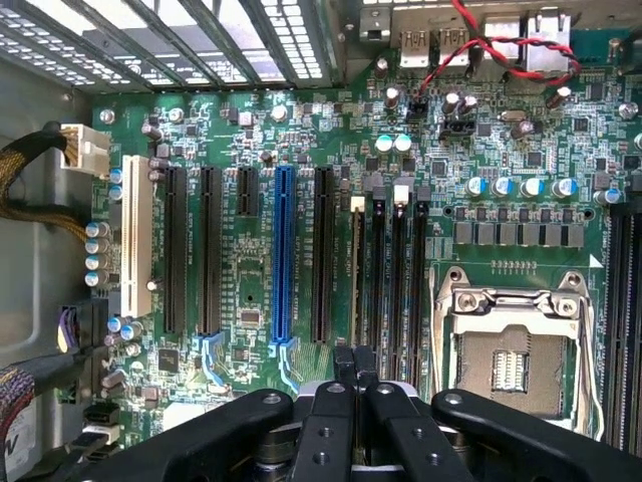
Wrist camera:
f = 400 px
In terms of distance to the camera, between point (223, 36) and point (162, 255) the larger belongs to point (162, 255).
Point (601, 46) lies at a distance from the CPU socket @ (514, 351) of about 15.0 cm.
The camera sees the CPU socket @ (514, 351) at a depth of 19.5 cm.
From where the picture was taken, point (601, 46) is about 18.2 cm away.
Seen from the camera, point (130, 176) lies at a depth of 20.6 cm.
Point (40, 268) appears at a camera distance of 20.1 cm.
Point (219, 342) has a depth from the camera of 21.4 cm.
